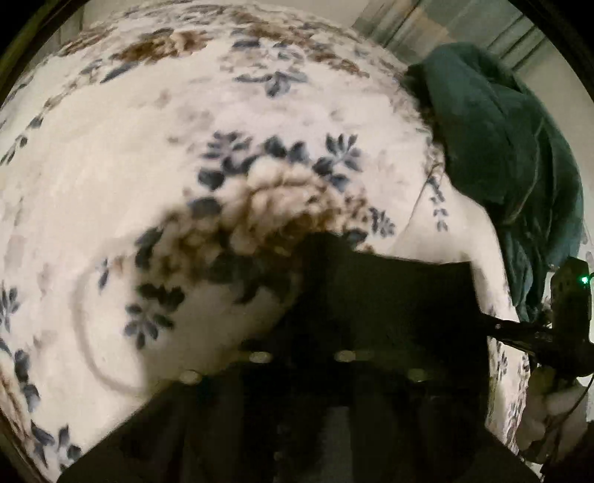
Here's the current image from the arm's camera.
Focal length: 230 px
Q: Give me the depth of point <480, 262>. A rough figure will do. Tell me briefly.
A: Roughly 29 centimetres.
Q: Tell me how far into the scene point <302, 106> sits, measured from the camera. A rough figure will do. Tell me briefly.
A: Estimated at 23 centimetres.
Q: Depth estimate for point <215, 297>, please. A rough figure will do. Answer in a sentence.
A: I'd say 13 centimetres.
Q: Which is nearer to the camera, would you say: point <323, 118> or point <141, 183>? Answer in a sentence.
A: Point <141, 183> is nearer the lens.
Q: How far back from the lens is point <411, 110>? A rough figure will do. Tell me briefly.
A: About 35 centimetres from the camera.
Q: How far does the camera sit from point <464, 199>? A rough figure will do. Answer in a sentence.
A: I'd estimate 33 centimetres.
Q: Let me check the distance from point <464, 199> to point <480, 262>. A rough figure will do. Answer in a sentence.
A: They're about 12 centimetres apart.
